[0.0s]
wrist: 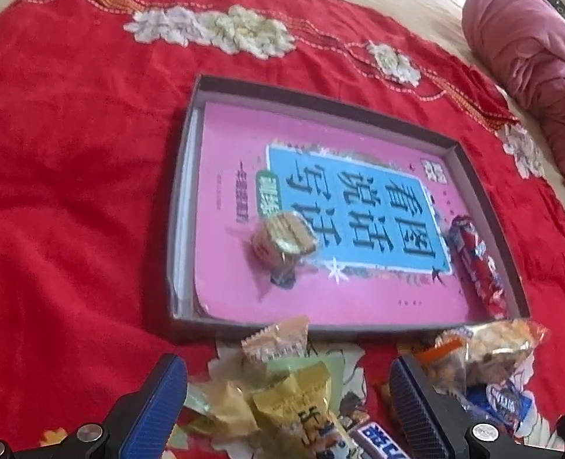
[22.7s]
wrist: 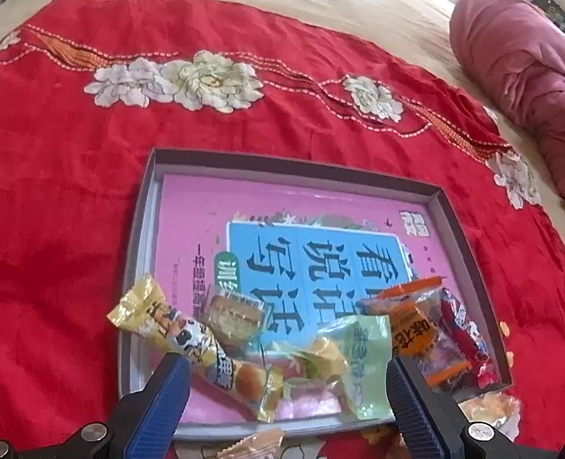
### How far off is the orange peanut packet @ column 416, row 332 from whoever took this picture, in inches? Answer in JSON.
{"value_in": 9.9}

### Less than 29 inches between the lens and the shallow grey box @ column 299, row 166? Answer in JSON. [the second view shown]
{"value": true}

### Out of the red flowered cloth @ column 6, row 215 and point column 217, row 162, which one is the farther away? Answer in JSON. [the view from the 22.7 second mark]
{"value": "point column 217, row 162"}

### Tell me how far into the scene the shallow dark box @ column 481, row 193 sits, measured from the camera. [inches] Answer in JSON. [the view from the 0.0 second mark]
{"value_in": 13.8}

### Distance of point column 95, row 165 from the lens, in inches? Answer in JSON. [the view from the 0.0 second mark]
{"value_in": 9.5}

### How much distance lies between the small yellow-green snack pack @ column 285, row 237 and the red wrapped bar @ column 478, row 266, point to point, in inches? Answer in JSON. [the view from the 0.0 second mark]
{"value_in": 7.4}

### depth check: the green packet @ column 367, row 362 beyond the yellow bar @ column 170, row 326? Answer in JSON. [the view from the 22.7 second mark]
{"value": true}

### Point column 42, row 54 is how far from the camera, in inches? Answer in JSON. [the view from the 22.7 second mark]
{"value_in": 14.0}

